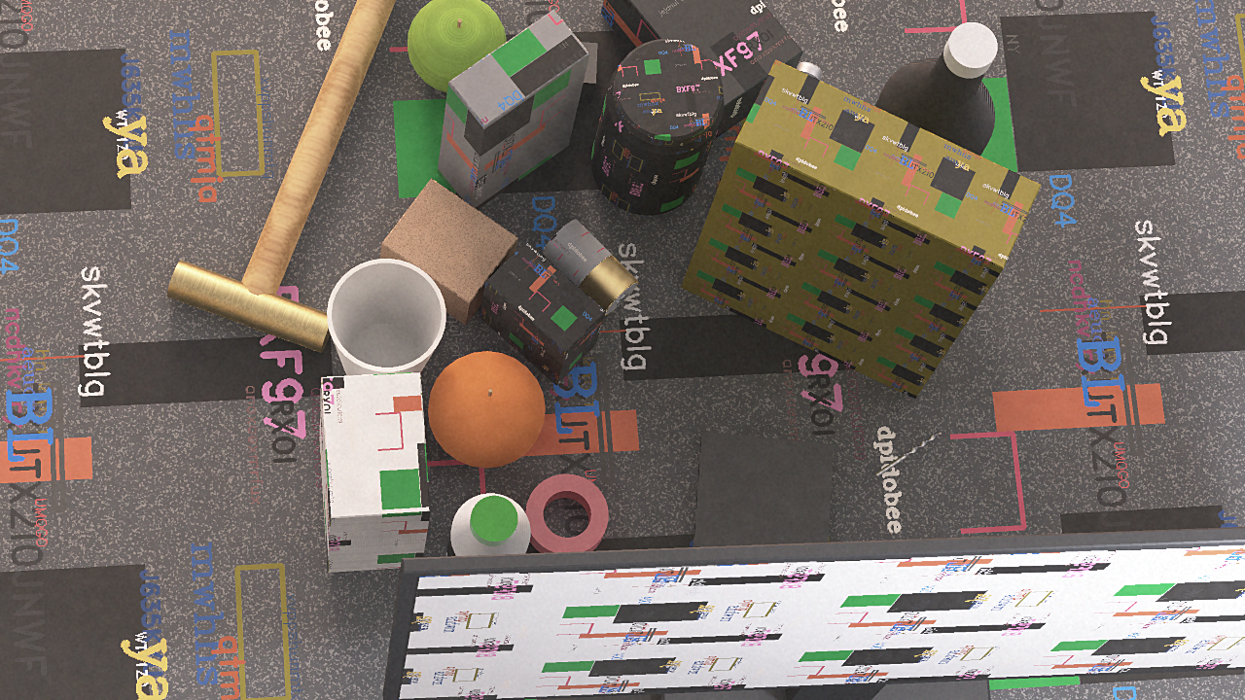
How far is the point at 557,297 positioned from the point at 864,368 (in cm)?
22.6

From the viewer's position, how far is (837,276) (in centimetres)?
203.9

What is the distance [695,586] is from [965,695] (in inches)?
19.14

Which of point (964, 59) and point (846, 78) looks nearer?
point (964, 59)

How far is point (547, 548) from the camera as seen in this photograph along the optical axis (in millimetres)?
2106

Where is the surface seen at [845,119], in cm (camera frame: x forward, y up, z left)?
(192.7, 14.0, -13.5)

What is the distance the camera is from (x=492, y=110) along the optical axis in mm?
2029

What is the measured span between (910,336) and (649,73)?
0.24 metres

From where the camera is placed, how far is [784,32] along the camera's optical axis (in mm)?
2177

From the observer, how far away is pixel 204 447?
6.963 ft

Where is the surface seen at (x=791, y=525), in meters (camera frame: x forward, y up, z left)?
(2.141, -0.118, -0.113)

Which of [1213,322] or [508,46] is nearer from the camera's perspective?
[508,46]

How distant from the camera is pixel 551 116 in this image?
83.16 inches

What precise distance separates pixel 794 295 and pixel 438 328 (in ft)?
0.78

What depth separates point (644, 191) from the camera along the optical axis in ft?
7.05

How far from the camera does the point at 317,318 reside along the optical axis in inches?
83.82

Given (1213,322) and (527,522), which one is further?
(1213,322)
